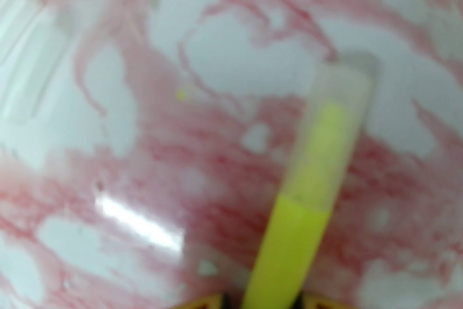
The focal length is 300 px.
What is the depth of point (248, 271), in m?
0.090
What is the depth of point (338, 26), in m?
0.075
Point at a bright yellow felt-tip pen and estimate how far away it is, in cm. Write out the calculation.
Pixel: (342, 89)
Edge pixels: (269, 218), (322, 236)
Size in pixels = √((322 − 269)² + (236 − 218)²) = 56 px
Real size ≈ 1.5 cm
Depth = focal length × real size / size in pixels = 300 × 1.5 / 56 = 8.0 cm
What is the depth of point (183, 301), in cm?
9.4
